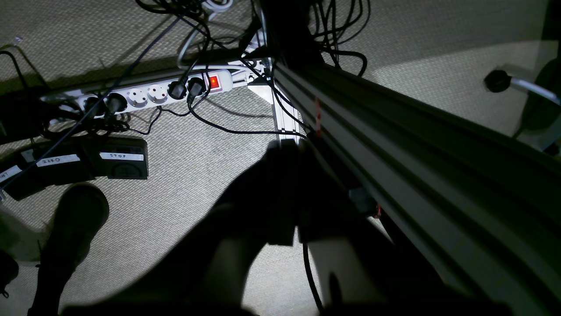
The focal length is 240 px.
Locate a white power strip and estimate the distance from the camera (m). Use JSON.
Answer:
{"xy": [153, 91], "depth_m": 0.443}

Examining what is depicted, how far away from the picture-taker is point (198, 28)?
433 mm

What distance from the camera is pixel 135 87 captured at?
0.436 meters

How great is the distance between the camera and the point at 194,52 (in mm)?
453

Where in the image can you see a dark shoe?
[74,220]

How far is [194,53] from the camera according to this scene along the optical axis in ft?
1.489

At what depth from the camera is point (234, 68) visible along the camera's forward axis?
439mm

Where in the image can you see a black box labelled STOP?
(125, 160)

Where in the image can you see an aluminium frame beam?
(416, 145)

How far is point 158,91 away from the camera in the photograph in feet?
1.457
